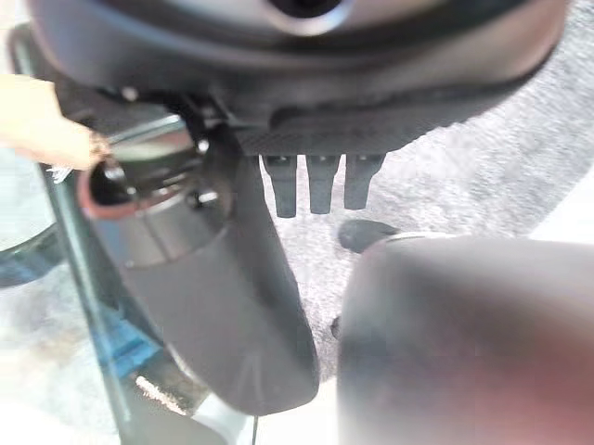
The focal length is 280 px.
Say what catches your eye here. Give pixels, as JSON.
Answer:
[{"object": "cloth", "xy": [37, 129]}]

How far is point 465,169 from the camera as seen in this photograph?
1.886 ft

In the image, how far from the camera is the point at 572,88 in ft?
1.733

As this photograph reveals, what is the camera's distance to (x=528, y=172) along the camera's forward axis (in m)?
0.555

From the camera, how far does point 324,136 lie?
0.228 ft

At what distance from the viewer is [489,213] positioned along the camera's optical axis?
22.64 inches

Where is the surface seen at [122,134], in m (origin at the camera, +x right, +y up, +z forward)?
(-0.030, 0.016, 0.048)

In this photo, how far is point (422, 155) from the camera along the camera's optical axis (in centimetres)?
58.6

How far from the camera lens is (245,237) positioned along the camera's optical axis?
0.061m

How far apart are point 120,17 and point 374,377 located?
0.259 ft

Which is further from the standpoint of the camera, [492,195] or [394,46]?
[492,195]

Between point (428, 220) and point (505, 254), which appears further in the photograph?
point (428, 220)

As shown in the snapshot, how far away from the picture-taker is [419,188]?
0.594 metres

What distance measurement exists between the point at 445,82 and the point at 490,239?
3.6cm

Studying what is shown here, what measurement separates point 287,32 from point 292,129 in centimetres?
2.5

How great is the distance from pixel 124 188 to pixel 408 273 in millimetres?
61

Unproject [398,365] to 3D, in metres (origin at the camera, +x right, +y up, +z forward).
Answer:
(0.022, -0.029, 0.060)
